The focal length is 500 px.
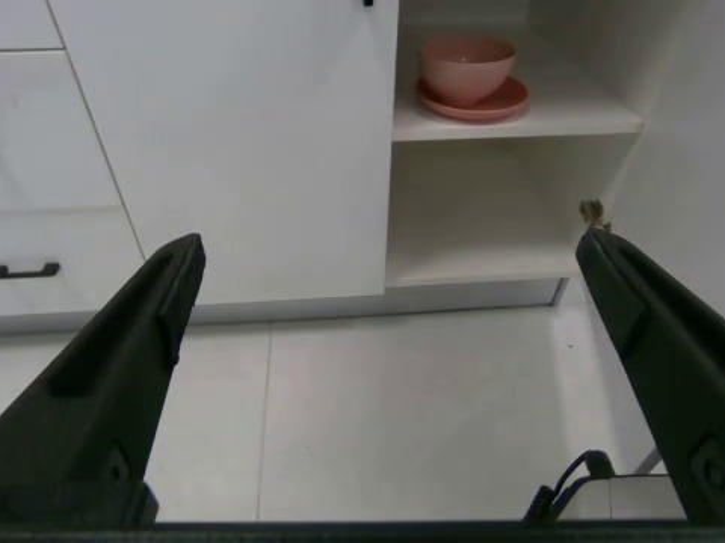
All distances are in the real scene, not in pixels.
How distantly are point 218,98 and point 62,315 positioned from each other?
1.721 feet

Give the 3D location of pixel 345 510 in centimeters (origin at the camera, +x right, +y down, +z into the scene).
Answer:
(-2.4, 34.2, 70.5)

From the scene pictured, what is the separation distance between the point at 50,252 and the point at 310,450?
1.640 feet

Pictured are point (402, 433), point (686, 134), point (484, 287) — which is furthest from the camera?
point (484, 287)

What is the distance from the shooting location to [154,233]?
0.745 metres

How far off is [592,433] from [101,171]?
32.65 inches

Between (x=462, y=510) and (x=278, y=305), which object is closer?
(x=462, y=510)

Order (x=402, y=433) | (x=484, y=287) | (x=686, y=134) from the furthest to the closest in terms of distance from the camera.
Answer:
(x=484, y=287) → (x=402, y=433) → (x=686, y=134)

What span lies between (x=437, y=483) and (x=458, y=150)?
0.710m

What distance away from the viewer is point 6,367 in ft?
2.874

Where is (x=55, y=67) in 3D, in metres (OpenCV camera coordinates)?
(-0.362, -0.241, 0.589)

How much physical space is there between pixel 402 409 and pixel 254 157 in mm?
458

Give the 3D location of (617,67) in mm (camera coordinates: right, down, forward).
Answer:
(391, -314, 770)

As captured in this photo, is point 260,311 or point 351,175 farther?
point 260,311

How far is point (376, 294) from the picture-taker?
0.863 meters

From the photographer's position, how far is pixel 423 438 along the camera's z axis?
784mm

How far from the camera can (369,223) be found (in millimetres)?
770

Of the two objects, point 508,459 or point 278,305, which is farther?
point 278,305

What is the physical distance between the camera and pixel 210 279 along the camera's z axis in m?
0.799

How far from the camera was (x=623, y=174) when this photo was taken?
0.772 m

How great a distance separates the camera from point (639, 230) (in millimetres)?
752

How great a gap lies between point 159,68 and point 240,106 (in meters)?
0.102

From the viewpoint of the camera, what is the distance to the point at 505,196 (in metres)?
1.020
